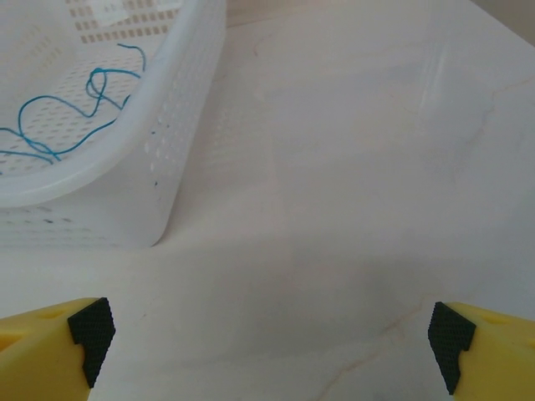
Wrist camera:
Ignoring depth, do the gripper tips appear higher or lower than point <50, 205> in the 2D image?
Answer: lower
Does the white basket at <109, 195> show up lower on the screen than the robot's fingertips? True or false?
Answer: false
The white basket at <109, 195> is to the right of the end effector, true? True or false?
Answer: false
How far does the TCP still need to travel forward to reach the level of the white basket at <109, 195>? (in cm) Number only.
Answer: 6
